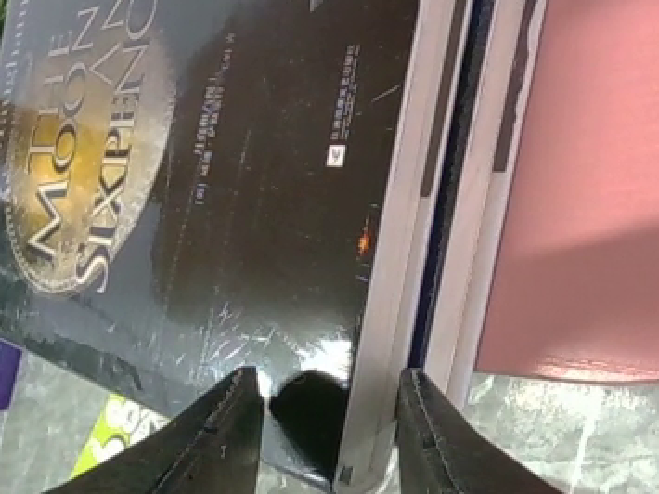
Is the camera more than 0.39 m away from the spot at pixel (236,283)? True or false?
False

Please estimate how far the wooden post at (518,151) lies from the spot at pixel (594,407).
Not visible

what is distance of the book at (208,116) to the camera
0.187 m

